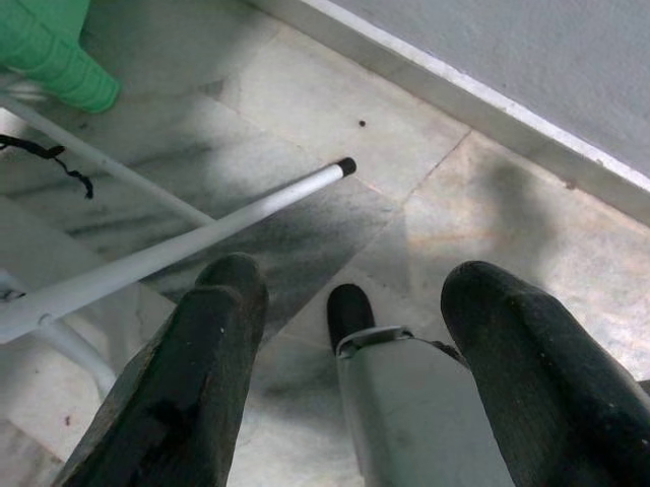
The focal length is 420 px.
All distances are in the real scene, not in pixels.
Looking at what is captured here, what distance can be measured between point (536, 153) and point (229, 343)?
0.67 metres

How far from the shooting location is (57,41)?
60.6 centimetres

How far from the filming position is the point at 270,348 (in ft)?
2.11

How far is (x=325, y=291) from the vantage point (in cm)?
64.9

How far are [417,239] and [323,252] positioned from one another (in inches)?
5.86

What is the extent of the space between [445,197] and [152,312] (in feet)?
1.62

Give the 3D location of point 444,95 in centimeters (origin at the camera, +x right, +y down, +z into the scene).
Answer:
(17.4, -23.0, 64.4)

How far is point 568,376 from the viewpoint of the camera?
0.06m

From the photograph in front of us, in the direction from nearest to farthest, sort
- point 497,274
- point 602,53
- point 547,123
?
point 497,274 → point 602,53 → point 547,123

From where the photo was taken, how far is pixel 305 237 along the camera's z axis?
659 millimetres

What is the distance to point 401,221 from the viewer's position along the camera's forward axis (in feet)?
2.14

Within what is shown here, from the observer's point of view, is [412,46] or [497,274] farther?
[412,46]

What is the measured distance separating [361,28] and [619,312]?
57.8 centimetres

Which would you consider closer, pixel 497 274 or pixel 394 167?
pixel 497 274

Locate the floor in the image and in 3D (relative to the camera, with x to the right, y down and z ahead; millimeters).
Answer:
(335, 122), at (6, -196, 666)

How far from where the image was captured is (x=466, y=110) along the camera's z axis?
2.111ft

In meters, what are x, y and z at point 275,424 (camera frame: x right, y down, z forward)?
(-0.086, 0.275, 0.631)

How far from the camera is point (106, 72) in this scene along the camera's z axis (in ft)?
2.43
